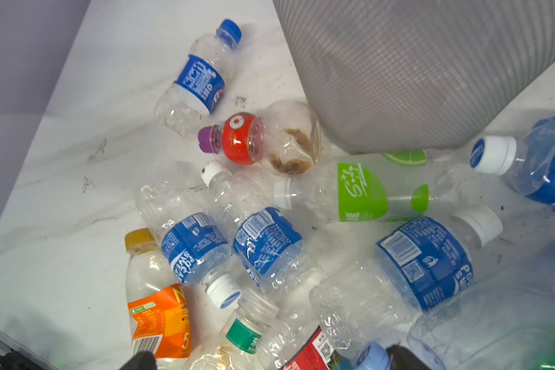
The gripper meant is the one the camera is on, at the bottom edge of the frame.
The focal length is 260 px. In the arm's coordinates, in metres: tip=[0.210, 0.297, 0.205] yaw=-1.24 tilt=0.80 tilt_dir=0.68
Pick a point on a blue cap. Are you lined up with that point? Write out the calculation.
Blue cap: at (372, 366)
Going straight down, the gripper lands at: (319, 322)
Error right in the image ≈ 0.039 m
Error up in the image ≈ -0.031 m
Image right, in the arm's axes = (cos(yaw), sin(yaw)) = (cos(-1.24), sin(-1.24)) = (0.325, -0.946)
Image up, in the arm's axes = (-sin(yaw), cos(yaw)) = (0.946, 0.325)
Move = error right · image right + error up · image up = 0.039 · (0.325, -0.946) + (-0.031) · (0.946, 0.325) = (-0.017, -0.047) m
Goal = tip + move = (0.210, 0.297) + (-0.017, -0.047) = (0.193, 0.250) m
Length of the move = √((-0.017)² + (-0.047)²) = 0.050 m
Lined up (within 0.02 m)? 0.050 ≥ 0.02, so no
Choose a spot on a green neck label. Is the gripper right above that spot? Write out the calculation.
Green neck label: at (241, 335)
Going straight down, the gripper lands at: (319, 322)
Error right in the image ≈ -0.077 m
Error up in the image ≈ -0.015 m
Image right, in the arm's axes = (cos(yaw), sin(yaw)) = (cos(-1.24), sin(-1.24)) = (0.325, -0.946)
Image up, in the arm's axes = (-sin(yaw), cos(yaw)) = (0.946, 0.325)
Move = error right · image right + error up · image up = -0.077 · (0.325, -0.946) + (-0.015) · (0.946, 0.325) = (-0.039, 0.068) m
Goal = tip + move = (0.210, 0.297) + (-0.039, 0.068) = (0.171, 0.365) m
Length of the move = √((-0.039)² + 0.068²) = 0.078 m
Lined up (within 0.02 m)? 0.078 ≥ 0.02, so no
